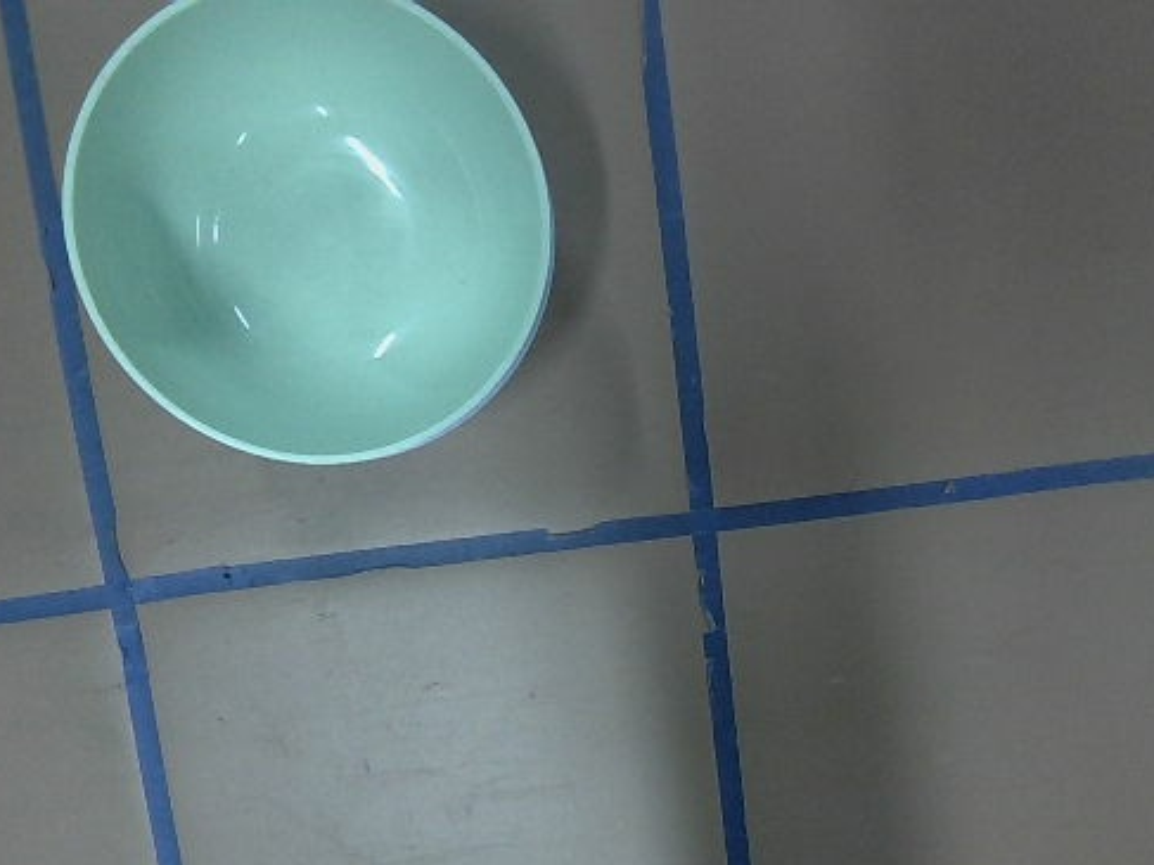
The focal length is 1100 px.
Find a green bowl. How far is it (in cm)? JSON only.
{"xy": [311, 242], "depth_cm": 42.0}
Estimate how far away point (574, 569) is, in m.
0.453
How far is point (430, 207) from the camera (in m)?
0.416
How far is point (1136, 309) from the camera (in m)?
0.442
